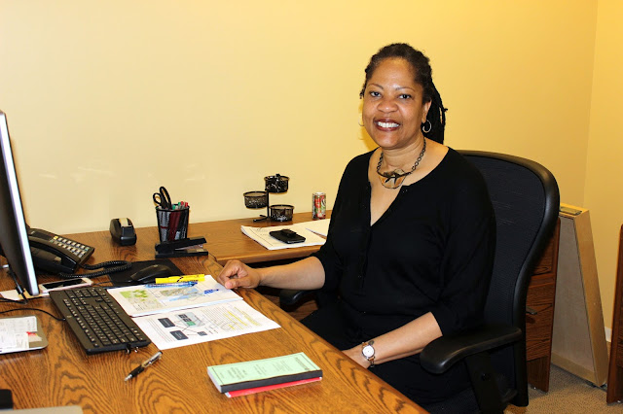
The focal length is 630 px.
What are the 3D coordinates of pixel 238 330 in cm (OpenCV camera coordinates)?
(-17, 28, 143)

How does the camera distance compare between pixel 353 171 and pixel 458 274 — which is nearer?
pixel 458 274

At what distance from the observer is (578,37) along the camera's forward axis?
11.4ft

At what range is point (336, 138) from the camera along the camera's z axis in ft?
9.73

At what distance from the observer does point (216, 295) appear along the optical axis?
1.68 m

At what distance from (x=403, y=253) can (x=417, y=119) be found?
397mm

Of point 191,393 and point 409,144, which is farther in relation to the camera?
point 409,144

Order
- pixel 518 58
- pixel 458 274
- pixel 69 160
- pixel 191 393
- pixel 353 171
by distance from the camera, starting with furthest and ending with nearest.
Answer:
pixel 518 58 → pixel 69 160 → pixel 353 171 → pixel 458 274 → pixel 191 393

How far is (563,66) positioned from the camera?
3.48 meters

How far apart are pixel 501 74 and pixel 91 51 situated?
206cm

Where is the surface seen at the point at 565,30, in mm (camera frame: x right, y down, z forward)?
(1386, -965, 3443)

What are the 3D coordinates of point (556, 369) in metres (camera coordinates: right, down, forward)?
(1.18, 0.79, 3.04)

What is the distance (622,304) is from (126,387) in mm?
2206

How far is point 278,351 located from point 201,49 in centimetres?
164

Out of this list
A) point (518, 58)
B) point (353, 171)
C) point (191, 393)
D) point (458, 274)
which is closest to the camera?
point (191, 393)

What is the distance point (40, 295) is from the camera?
1.67 meters

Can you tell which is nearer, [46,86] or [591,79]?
[46,86]

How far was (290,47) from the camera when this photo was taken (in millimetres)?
2770

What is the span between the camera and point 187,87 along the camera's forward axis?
2.59 meters

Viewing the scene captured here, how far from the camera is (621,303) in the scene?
263 centimetres

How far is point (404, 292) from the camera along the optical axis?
1711mm

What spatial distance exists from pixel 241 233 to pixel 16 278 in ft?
3.09

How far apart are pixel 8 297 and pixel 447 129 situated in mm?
2270
